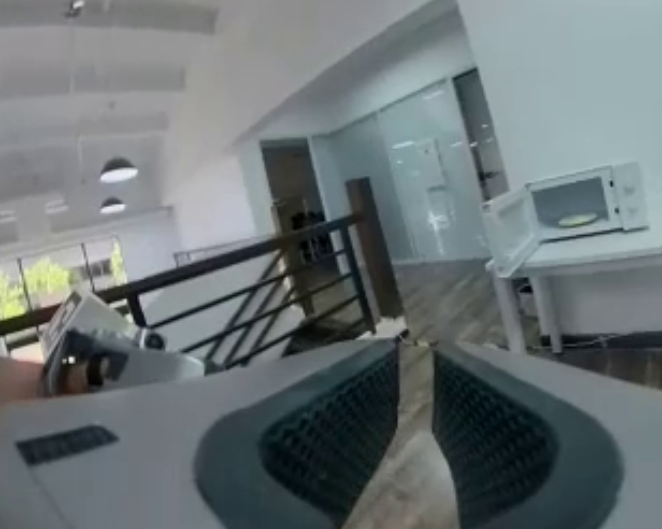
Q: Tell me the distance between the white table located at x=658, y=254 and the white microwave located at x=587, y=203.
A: Best guess: 0.4 m.
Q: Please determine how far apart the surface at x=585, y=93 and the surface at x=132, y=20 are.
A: Just about 4.7 m.
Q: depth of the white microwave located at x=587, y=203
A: Its depth is about 1.0 m.
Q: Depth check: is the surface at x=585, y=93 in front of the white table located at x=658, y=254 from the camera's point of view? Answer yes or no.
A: no
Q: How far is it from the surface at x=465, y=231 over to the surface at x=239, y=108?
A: They're about 3.3 m apart.
